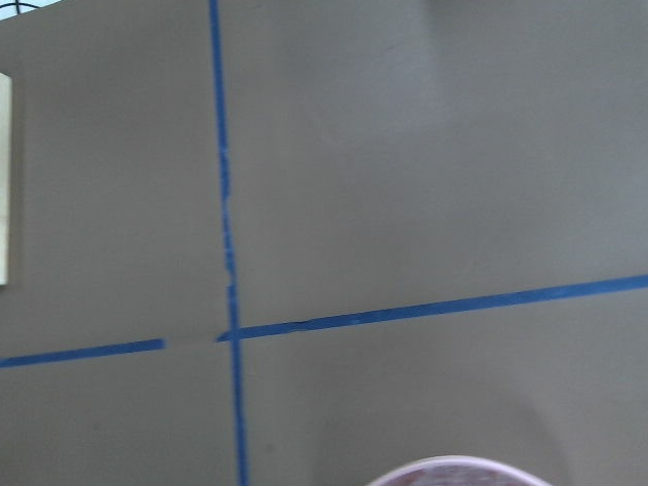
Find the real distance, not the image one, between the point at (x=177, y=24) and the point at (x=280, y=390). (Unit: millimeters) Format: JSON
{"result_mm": 392}
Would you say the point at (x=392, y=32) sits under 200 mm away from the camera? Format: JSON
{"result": false}
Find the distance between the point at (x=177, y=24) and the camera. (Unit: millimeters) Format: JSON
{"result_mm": 504}
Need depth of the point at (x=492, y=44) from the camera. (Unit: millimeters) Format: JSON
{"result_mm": 424}
